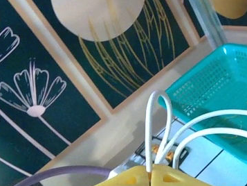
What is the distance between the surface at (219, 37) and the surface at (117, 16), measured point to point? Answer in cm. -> Close to 33.8 cm.
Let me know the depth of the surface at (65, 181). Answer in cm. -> Maybe 78.9 cm.
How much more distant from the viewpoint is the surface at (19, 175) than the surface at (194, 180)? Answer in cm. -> Just about 65.9 cm.
